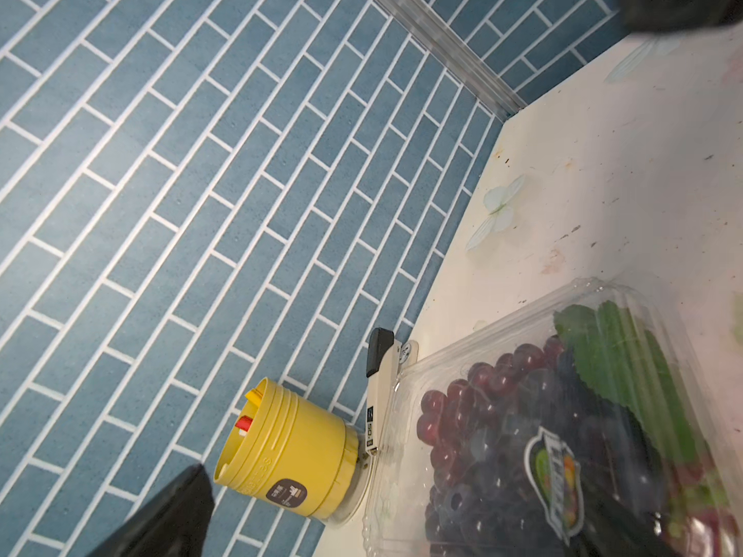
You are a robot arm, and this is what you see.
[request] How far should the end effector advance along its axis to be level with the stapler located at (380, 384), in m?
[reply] 0.247 meters
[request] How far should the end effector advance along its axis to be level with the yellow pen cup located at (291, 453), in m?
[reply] 0.182 meters
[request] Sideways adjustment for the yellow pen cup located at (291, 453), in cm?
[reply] 9.2 centimeters to the left
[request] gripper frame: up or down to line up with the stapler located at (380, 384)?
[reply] down
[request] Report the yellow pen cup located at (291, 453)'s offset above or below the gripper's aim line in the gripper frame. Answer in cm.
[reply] 23.7 centimeters down
